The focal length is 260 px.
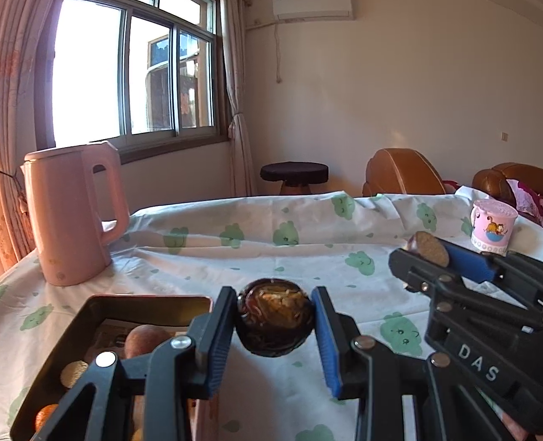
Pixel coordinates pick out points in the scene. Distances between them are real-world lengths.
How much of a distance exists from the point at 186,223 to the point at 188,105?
5.640ft

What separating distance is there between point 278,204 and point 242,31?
7.917 feet

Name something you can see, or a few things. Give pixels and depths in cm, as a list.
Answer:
- reddish fruit [146, 339]: 17.5 cm
- tin tray [83, 320]: 20.1 cm

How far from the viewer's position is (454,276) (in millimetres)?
103

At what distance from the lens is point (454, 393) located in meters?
0.05

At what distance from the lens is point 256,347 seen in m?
0.10

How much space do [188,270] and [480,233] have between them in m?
0.52

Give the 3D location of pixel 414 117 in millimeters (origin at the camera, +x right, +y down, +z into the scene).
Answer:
(1395, -1015, 2088)

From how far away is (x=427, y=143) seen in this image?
2.13 meters

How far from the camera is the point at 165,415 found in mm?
45

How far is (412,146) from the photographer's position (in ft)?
7.17

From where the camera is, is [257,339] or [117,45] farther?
[117,45]

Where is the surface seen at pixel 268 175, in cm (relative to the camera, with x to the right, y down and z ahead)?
(-2.9, -37.7, 213.4)

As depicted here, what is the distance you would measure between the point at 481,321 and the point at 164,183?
5.630 feet

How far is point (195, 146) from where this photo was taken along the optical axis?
1874mm

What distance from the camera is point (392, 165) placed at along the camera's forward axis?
1373mm

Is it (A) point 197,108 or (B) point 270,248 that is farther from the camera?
(A) point 197,108

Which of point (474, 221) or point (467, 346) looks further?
point (474, 221)
